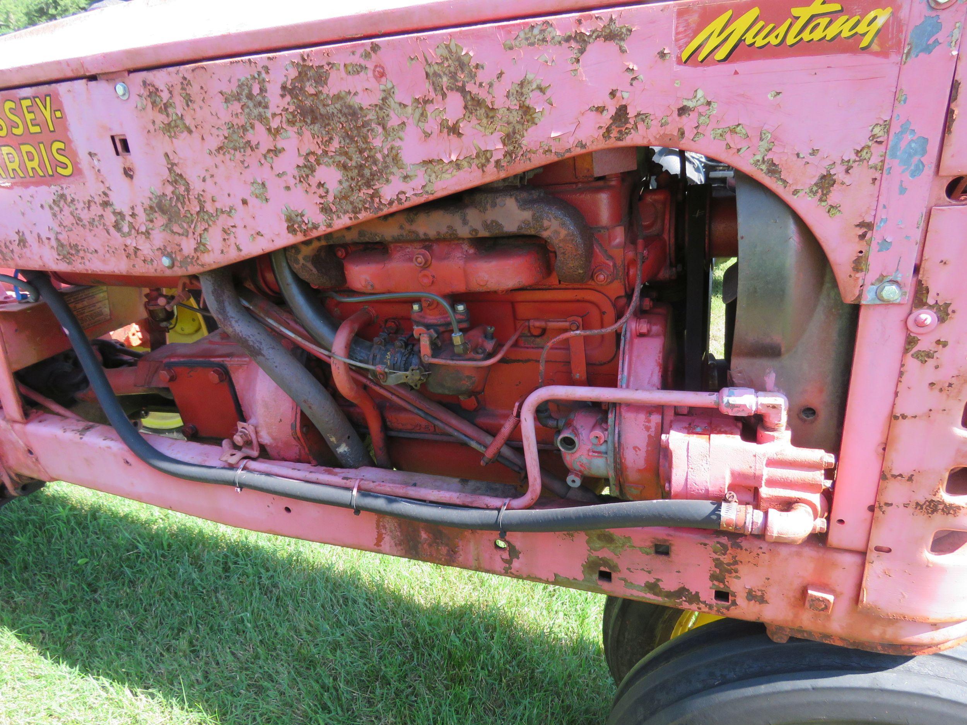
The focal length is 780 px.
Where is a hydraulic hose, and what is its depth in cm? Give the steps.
Location: (369, 499)
Edge pixels: (99, 397), (718, 528)
Apparent span = √((718 - 99)² + (528 - 397)²) = 633 px
Real span ≈ 75.7 cm
Distance = focal length · real span / apparent span = 780 · 75.7 / 633 = 93.3 cm
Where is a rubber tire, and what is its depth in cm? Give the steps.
Location: (633, 632)
Edge pixels: (606, 661), (660, 604)
Apparent span = √((660 - 606)² + (661 - 604)²) = 79 px
Real span ≈ 11.3 cm
Distance = focal length · real span / apparent span = 780 · 11.3 / 79 = 111.6 cm
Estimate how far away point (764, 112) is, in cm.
69.6
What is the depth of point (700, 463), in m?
0.782
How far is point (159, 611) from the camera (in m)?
1.392
